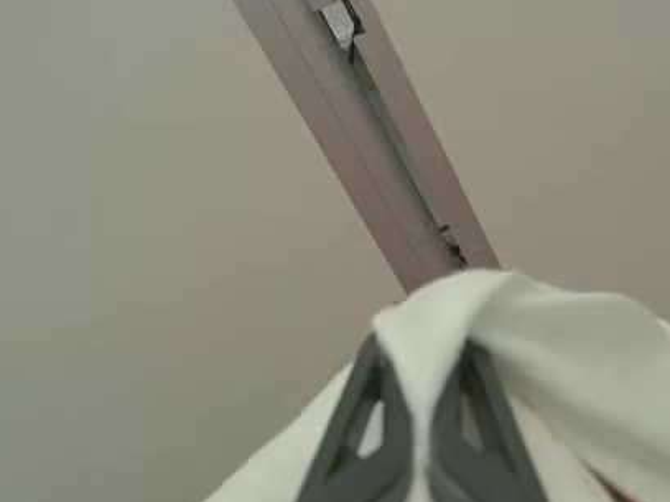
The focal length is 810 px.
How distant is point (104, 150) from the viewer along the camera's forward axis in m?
0.489

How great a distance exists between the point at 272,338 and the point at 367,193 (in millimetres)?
127

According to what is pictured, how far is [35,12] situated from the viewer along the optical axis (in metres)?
0.452

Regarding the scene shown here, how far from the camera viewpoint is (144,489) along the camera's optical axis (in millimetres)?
637

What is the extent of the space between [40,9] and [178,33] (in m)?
0.079

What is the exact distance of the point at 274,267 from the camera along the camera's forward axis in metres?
0.504

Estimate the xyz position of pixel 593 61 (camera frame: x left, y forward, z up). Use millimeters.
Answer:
(-128, 391, 93)

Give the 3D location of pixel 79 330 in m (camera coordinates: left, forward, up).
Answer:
(0.171, 0.567, -0.054)

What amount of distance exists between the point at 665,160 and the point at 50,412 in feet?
1.513

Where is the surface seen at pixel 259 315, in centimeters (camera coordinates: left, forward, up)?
(4.8, 52.5, -4.2)

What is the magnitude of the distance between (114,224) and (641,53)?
0.324 meters

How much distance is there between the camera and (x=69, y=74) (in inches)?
18.41

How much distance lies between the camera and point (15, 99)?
48.5cm

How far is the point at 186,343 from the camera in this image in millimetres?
551

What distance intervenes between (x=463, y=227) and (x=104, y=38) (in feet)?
0.734

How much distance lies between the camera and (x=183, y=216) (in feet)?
1.640

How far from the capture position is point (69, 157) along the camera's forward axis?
49.7 cm
